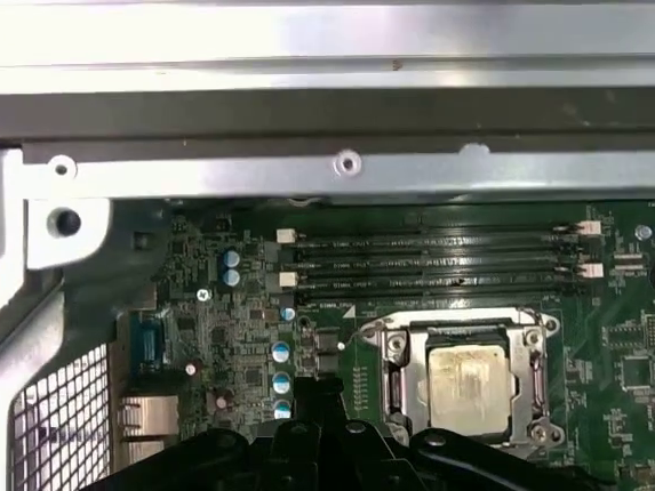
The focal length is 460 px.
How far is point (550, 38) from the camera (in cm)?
26.4
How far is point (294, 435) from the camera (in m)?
0.108
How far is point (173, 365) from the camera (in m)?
0.222
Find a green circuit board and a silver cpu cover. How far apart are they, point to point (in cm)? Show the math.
Green circuit board: at (359, 263), depth ≈ 22.7 cm
Silver cpu cover: at (463, 370), depth ≈ 22.0 cm
Gap in the image plane ≈ 7.2 cm
Depth gap = 22.7 - 22.0 = 0.7 cm
Straight-line distance = √(gap in the image plane² + depth gap²) = √(7.2² + 0.7²) = 7.2 cm
